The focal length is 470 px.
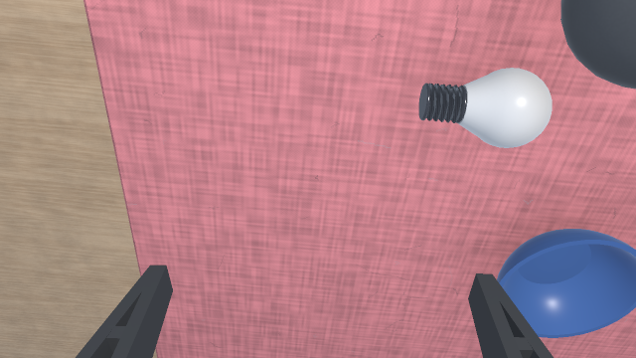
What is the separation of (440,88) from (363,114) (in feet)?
0.141

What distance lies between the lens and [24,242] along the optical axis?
1179mm

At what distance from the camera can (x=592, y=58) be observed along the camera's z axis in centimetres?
16.3

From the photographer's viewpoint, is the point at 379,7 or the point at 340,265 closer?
the point at 379,7

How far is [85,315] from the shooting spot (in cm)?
135.1

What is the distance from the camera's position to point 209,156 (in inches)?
9.78

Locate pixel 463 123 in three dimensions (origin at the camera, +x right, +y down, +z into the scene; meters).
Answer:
(0.063, -0.024, 0.203)

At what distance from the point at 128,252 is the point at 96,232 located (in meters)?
0.092

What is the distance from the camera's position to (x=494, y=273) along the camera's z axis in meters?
0.293

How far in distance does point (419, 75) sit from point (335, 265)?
13.4cm

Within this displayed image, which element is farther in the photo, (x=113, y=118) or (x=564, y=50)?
(x=113, y=118)

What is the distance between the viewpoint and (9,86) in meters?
0.918

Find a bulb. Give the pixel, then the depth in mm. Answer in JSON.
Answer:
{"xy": [492, 106], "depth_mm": 192}

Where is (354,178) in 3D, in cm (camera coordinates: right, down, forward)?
(2.0, 0.0, 25.3)

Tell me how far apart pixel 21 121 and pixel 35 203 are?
22.7 centimetres

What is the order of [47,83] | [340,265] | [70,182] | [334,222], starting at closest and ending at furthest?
[334,222], [340,265], [47,83], [70,182]

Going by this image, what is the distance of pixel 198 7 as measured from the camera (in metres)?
0.202

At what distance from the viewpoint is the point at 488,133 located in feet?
0.653

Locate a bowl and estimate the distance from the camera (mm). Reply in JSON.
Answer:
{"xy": [570, 281], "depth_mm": 287}
